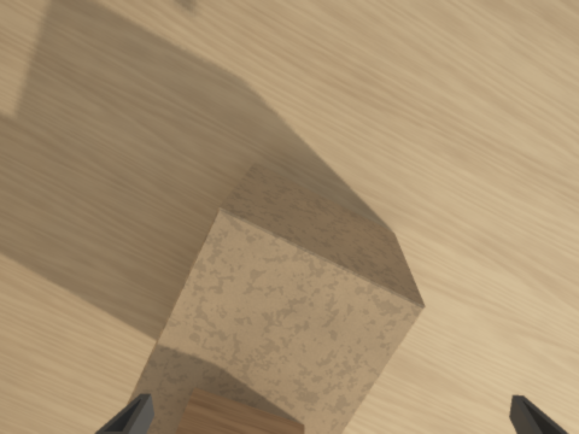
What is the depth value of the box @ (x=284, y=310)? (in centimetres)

17.4 cm

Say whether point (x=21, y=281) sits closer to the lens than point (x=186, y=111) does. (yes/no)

No

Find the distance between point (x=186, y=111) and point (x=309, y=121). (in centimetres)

6.3 cm

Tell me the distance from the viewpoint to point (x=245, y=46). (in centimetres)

22.8 cm

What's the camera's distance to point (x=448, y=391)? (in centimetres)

27.8 cm

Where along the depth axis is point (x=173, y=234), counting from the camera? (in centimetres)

26.1 cm

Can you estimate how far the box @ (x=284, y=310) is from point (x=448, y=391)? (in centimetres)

16.0 cm

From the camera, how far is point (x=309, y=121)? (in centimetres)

23.6 cm

